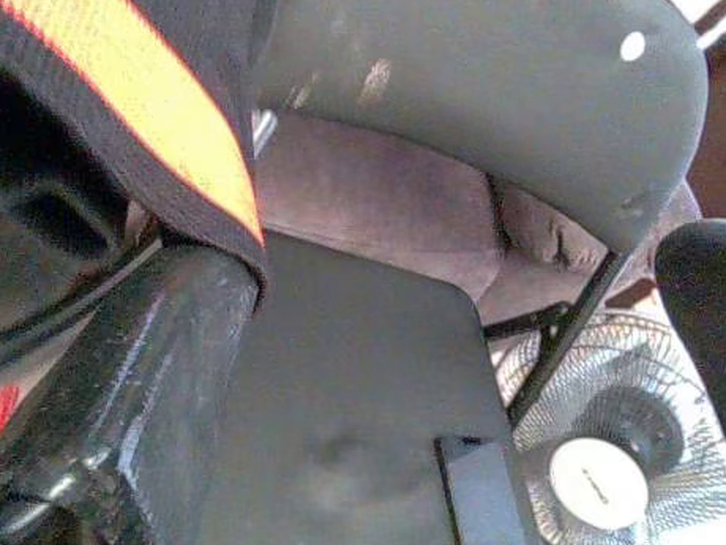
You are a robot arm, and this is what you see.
Operator: distance from camera to point x=488, y=318, in mm? Just the number.
Robot: 837
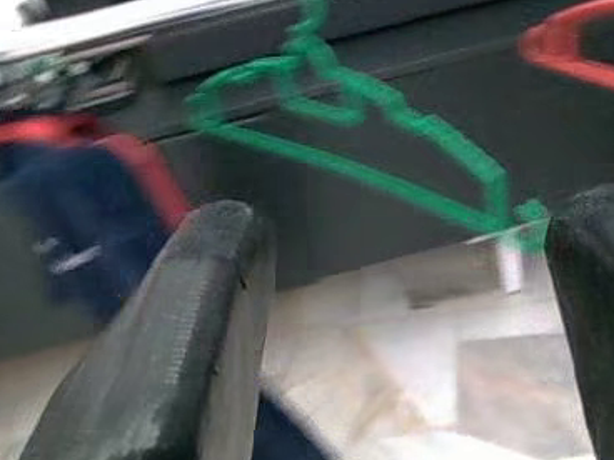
Operator: distance from camera to point x=454, y=364, in mm? Just the number.
Robot: 1156
